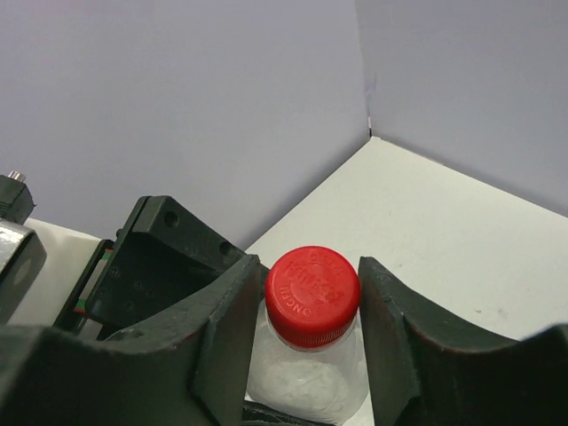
Answer this for the image: the spot at 160,78 closer to the camera than the spot at 385,380?
Options: No | Yes
=> No
For the spot at 469,335 and the spot at 245,138, which is farther from the camera?
Options: the spot at 469,335 | the spot at 245,138
=> the spot at 245,138
From the camera's viewpoint, is the spot at 228,149 closer in than the spot at 87,23?
Options: Yes | No
=> No
Depth estimate for the spot at 453,319, please.
Options: 15 cm | 8 cm
=> 8 cm
Determine the distance from the spot at 87,23 to the spot at 385,380.
Options: 84 cm | 55 cm | 129 cm | 197 cm
=> 55 cm
What's the straight distance from the spot at 469,335 over to the spot at 160,78?
Options: 102 cm | 59 cm
=> 59 cm
Find the real distance, not the image one, between the spot at 453,319 and the spot at 228,149.
Options: 67 cm | 42 cm
=> 67 cm
